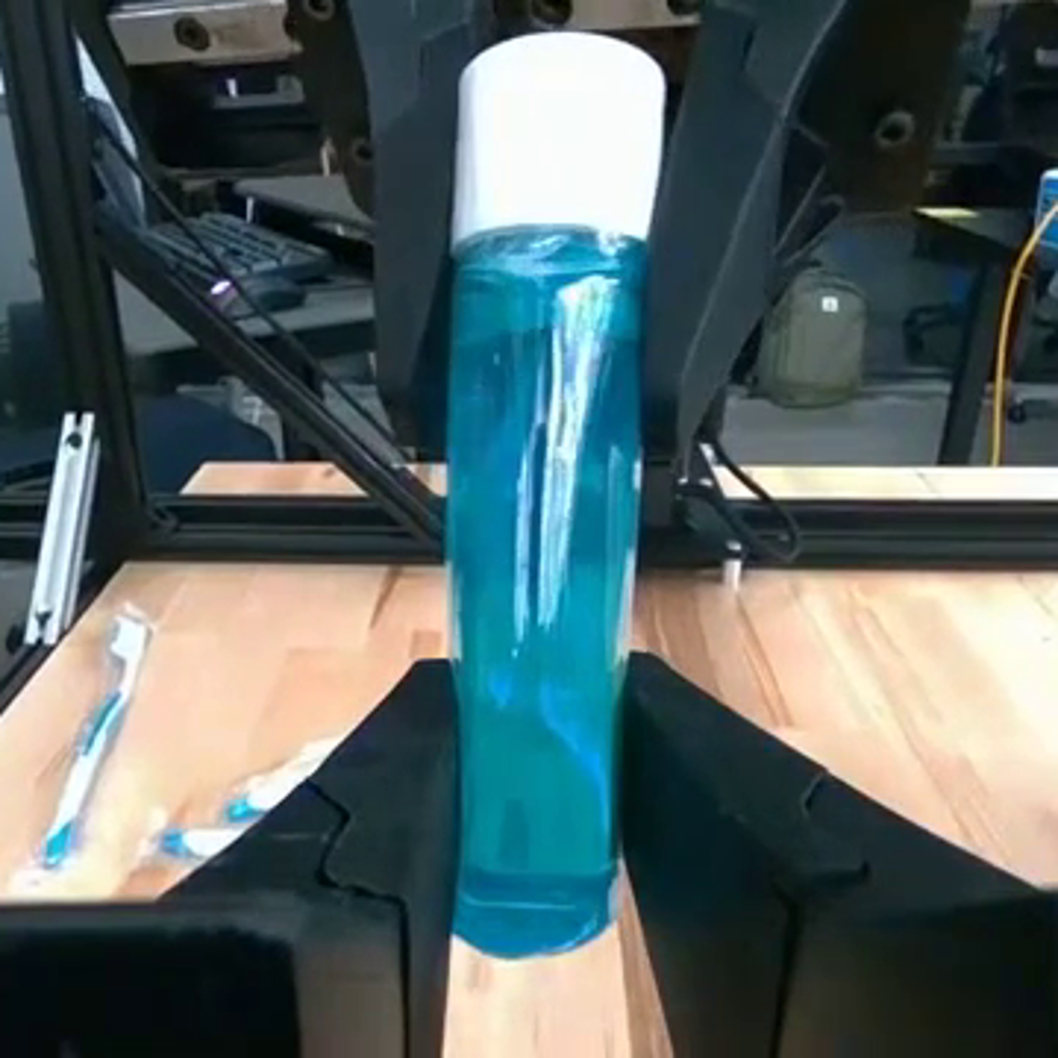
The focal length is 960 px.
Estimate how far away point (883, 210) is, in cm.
13.9
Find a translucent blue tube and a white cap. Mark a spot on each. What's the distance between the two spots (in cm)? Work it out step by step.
Translucent blue tube: pixel (548, 280), depth ≈ 9.2 cm
White cap: pixel (562, 89), depth ≈ 9.4 cm
Offset across the image ≈ 2.0 cm
Depth offset = 9.4 - 9.2 = 0.2 cm
Distance = √(offset across the image² + depth offset²) = √(2.0² + 0.2²) = 2.0 cm
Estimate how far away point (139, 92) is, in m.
0.167
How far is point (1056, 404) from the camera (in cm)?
316.6
